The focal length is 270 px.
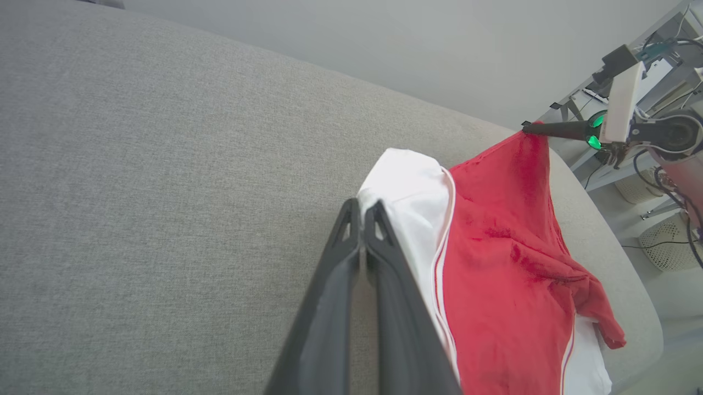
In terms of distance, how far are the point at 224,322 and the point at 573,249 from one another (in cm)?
51.5

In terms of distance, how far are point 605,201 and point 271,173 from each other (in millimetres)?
2085

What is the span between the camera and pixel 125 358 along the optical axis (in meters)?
0.160

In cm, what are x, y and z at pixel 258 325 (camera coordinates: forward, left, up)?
(19.9, 6.9, -10.2)

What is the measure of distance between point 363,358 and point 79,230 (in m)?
0.233

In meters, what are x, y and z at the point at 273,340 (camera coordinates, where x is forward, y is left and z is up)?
(0.198, 0.058, -0.113)

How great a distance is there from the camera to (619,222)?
1492mm

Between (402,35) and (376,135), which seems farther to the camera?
(402,35)

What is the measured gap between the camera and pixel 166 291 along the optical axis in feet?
0.607

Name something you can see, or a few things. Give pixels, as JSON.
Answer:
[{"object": "sleeve", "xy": [412, 187]}]

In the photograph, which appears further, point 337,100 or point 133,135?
point 337,100

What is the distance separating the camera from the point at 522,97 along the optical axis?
79.4 cm

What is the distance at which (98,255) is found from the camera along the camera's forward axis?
17.8 centimetres

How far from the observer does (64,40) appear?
25.9 centimetres

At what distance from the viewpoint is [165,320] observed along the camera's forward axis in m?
0.177

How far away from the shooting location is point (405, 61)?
2.168 ft

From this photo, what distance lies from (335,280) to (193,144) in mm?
239

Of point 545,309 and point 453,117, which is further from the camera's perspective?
point 453,117
